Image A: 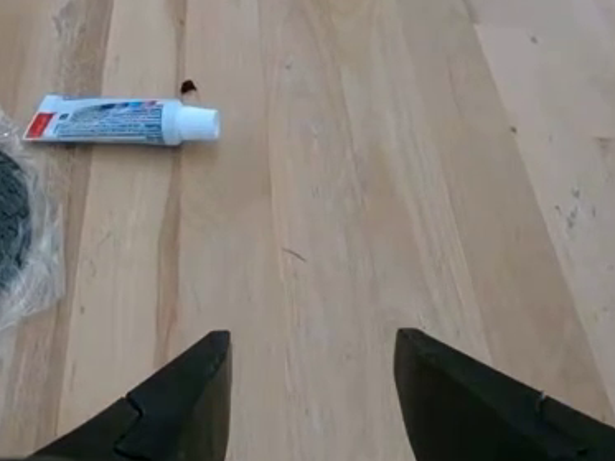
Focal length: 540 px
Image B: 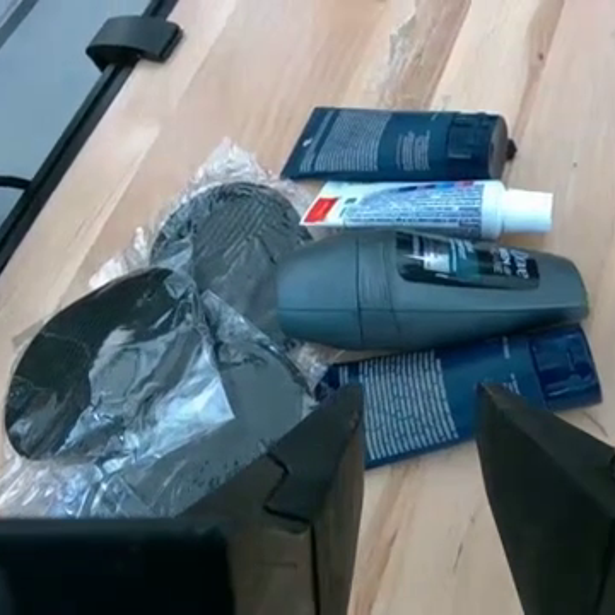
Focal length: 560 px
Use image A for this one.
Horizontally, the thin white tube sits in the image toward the left.
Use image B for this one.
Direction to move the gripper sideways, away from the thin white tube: left.
